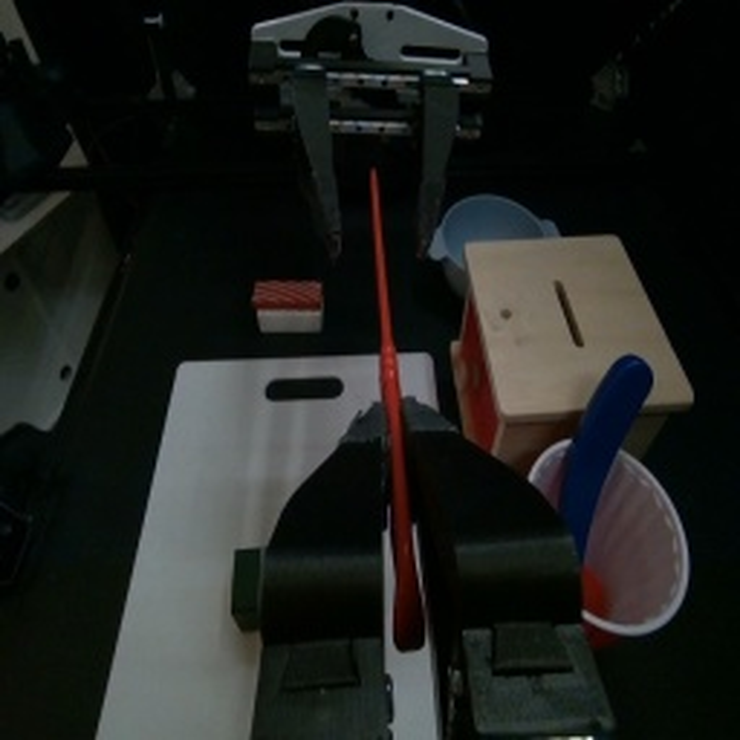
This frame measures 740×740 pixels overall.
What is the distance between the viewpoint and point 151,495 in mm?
401

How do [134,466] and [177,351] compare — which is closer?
[134,466]

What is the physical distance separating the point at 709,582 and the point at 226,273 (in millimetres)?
538

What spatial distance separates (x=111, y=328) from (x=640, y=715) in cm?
56.4

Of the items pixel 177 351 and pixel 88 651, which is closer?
pixel 88 651

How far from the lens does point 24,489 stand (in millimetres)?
395

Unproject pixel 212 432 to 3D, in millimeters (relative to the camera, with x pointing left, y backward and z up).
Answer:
(155, -435, -44)

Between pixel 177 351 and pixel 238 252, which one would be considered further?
pixel 238 252

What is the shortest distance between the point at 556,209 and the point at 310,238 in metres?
0.339

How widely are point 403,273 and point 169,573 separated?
1.139 feet

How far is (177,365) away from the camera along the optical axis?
477 millimetres

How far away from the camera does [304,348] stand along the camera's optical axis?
1.609 ft

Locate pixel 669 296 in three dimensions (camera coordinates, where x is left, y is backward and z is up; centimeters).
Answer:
(-35.9, -54.2, 6.8)

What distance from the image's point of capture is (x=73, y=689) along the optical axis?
32.6 centimetres

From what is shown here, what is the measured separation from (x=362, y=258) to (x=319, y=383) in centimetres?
15.6

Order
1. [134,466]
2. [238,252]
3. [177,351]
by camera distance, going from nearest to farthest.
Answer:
[134,466]
[177,351]
[238,252]

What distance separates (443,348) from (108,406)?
0.348 m

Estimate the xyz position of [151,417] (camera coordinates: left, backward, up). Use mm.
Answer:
(219, -444, -35)

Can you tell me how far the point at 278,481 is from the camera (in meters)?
0.411

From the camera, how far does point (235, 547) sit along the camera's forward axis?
14.92 inches

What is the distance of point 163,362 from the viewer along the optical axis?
47.9cm

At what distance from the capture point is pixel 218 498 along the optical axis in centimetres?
40.1

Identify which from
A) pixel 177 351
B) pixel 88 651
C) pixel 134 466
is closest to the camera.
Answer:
pixel 88 651
